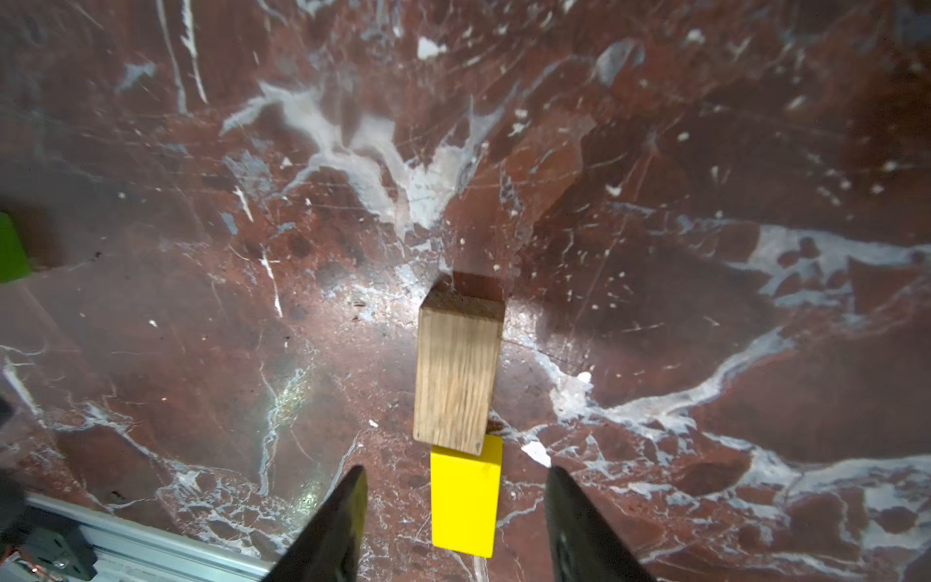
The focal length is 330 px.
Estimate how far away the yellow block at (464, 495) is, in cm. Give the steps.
Actual span: about 3.0 cm
Edge pixels: (431, 494), (498, 497)
Apparent span = sqrt((498 - 431)^2 + (497 - 494)^2) = 67 px
Distance from the camera = focal length * actual span / apparent span = 330 * 3.0 / 67 = 14.8 cm
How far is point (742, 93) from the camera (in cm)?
8.6
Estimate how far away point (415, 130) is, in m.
0.10
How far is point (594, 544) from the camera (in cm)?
6.6
